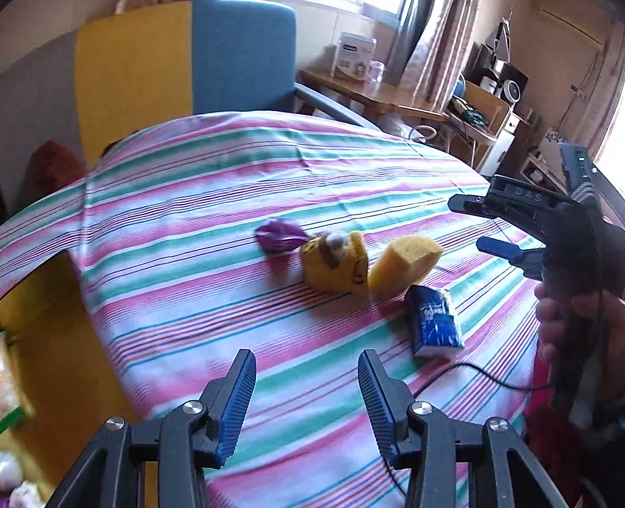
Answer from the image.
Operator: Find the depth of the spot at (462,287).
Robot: 32.1 cm from the camera.
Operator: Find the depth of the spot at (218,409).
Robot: 6.9 cm from the camera.
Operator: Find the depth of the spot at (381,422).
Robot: 6.7 cm from the camera.
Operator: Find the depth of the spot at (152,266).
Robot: 25.2 cm from the camera.
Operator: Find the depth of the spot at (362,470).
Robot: 15.7 cm from the camera.
